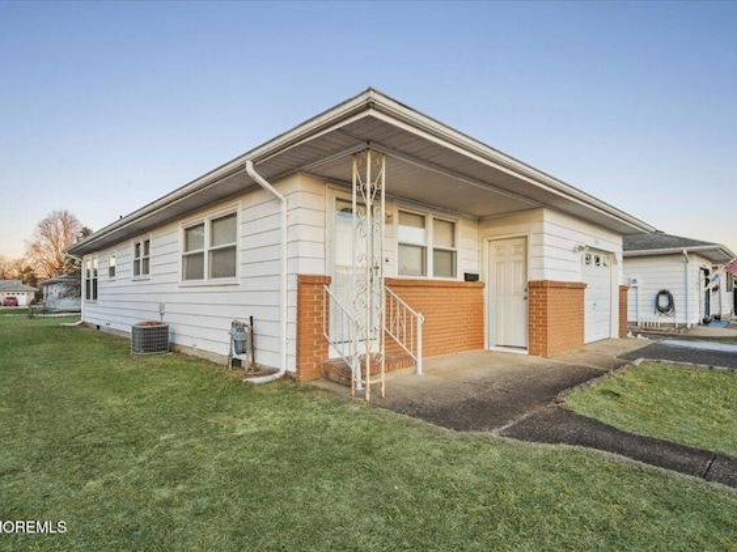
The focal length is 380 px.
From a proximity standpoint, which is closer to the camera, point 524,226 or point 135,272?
point 524,226

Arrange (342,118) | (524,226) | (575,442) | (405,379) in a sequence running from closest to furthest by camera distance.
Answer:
1. (575,442)
2. (342,118)
3. (405,379)
4. (524,226)

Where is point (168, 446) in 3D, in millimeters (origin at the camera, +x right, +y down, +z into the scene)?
(-1616, 1374, 3041)

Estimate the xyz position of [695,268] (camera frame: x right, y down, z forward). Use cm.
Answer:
(1214, -28, 1475)

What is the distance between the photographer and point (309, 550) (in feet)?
5.85

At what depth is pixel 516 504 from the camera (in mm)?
2187

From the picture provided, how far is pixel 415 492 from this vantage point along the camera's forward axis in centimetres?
233

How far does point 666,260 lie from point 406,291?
13.4m

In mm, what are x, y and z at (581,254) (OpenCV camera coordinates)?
(4603, -473, 8496)

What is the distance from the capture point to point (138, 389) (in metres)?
4.89

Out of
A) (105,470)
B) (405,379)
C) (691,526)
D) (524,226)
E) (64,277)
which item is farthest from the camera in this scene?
(64,277)

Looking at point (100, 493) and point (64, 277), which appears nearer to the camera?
point (100, 493)

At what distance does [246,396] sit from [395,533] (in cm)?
301

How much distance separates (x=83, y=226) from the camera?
4392 cm

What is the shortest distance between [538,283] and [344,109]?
16.5 ft

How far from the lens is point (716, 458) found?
2883 mm

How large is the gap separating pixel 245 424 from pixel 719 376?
636cm

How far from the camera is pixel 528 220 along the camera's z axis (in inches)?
287

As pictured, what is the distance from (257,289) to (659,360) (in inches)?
261

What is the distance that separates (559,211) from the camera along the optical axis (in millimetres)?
7562

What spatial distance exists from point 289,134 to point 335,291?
7.66 feet

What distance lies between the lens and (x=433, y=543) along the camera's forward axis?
1842mm

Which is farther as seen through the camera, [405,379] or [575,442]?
[405,379]
